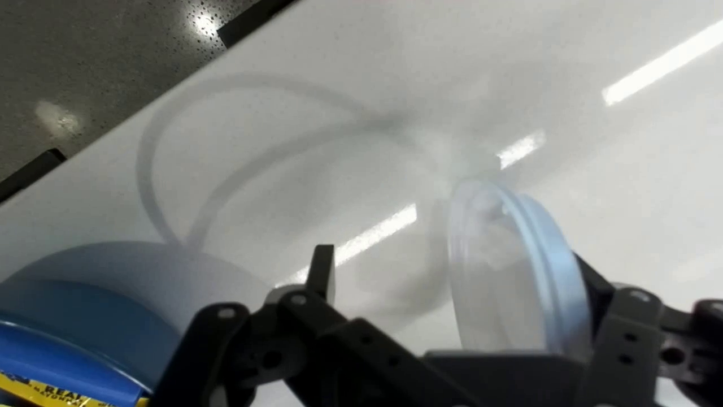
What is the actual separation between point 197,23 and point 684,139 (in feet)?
3.33

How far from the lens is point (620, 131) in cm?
18.6

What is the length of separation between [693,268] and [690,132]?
0.07m

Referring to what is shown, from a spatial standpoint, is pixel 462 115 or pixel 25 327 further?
pixel 462 115

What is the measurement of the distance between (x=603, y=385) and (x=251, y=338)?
8.1cm

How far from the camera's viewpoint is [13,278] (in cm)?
18.8

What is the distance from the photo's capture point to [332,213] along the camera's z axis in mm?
191

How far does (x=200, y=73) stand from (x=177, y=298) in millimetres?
106

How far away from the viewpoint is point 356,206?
0.626ft

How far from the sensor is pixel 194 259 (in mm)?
194

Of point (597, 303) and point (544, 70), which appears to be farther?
point (544, 70)

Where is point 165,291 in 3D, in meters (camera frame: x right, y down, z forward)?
(-0.095, 0.041, 0.198)

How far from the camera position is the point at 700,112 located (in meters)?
0.18

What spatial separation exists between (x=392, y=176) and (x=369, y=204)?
0.02 m

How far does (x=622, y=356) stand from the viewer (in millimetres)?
85

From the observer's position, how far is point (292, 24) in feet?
0.54

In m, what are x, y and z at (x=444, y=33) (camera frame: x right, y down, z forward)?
(0.032, -0.070, 0.168)

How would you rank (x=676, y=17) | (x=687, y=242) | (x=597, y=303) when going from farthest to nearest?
1. (x=687, y=242)
2. (x=676, y=17)
3. (x=597, y=303)

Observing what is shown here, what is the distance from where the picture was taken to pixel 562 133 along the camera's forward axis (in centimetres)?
18.5

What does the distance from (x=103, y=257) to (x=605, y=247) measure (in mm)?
240

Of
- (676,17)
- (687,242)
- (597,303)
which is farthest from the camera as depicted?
(687,242)

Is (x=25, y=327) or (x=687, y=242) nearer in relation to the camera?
(x=25, y=327)

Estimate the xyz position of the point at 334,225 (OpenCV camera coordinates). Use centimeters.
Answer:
(-1.4, 0.9, 19.3)
